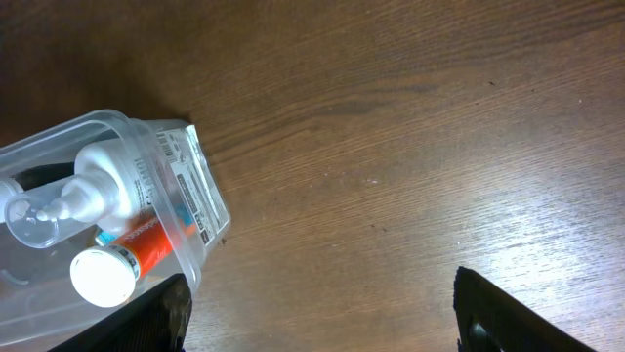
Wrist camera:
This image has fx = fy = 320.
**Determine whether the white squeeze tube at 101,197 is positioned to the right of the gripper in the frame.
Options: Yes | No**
No

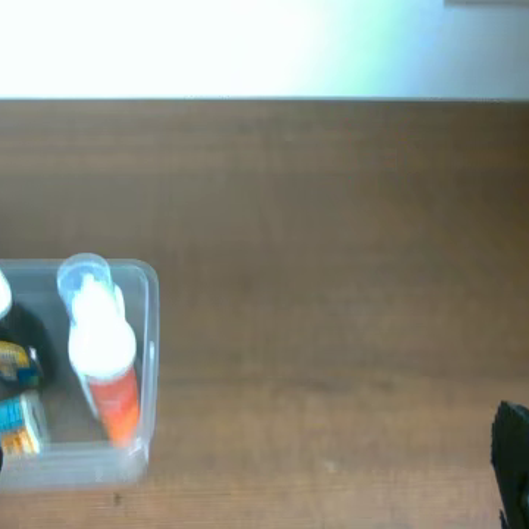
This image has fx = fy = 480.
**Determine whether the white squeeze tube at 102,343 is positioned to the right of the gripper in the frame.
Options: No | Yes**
No

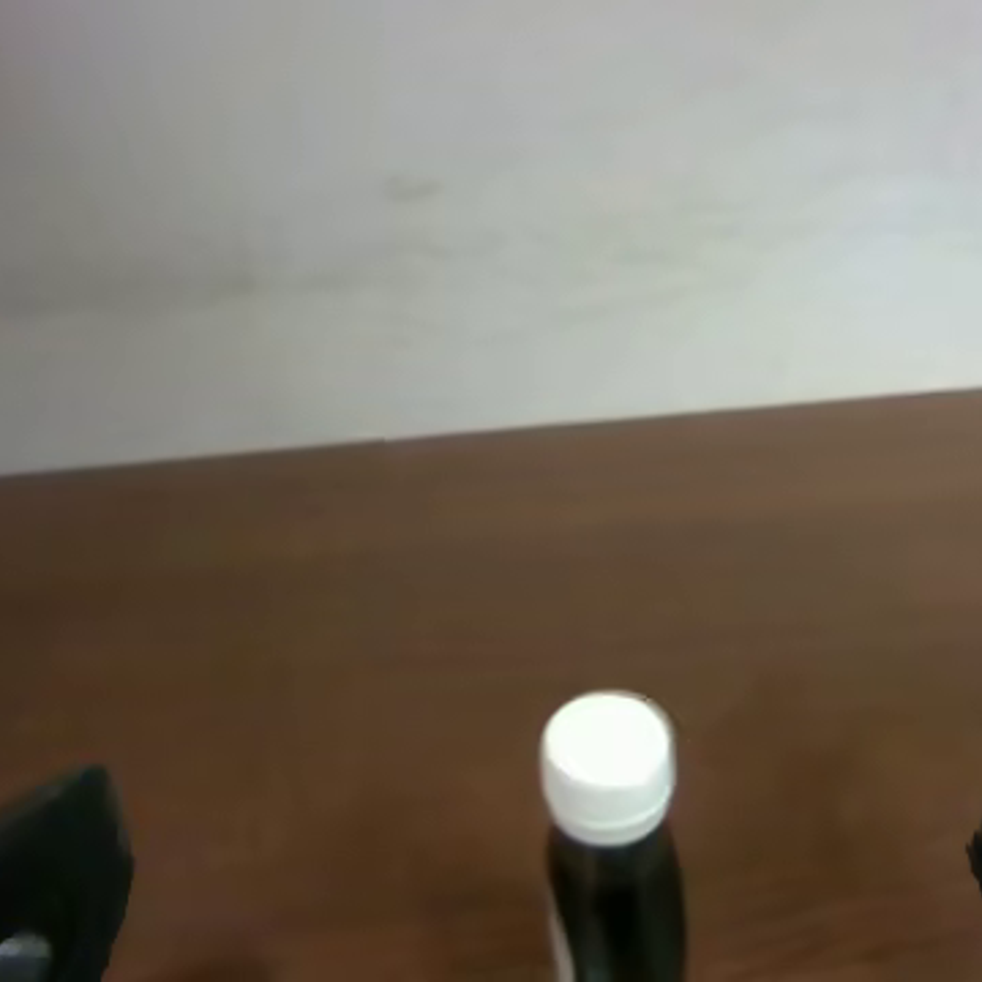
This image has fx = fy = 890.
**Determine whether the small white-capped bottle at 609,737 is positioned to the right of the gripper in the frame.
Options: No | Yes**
Yes

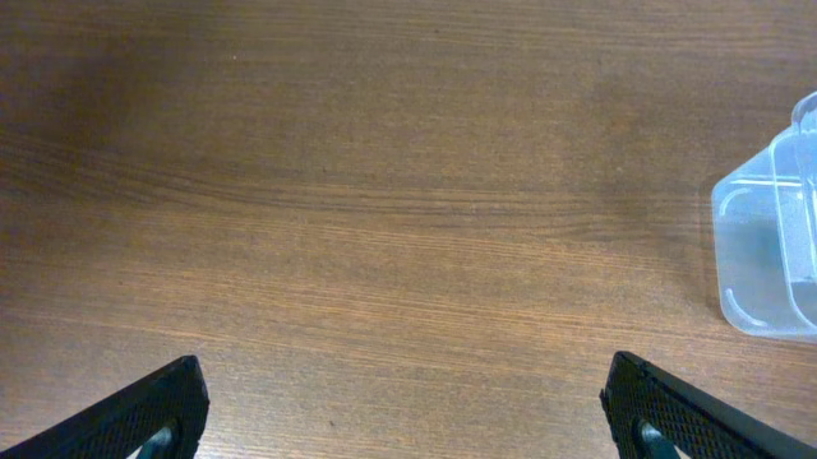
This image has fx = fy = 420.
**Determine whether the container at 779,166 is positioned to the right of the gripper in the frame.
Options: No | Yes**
Yes

